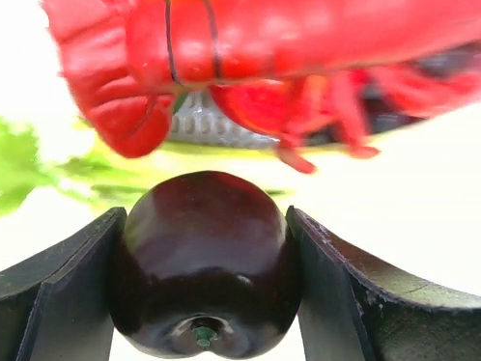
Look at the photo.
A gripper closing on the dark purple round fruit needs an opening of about 5.7 centimetres.
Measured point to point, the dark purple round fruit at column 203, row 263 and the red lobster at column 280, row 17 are 7.7 centimetres apart.
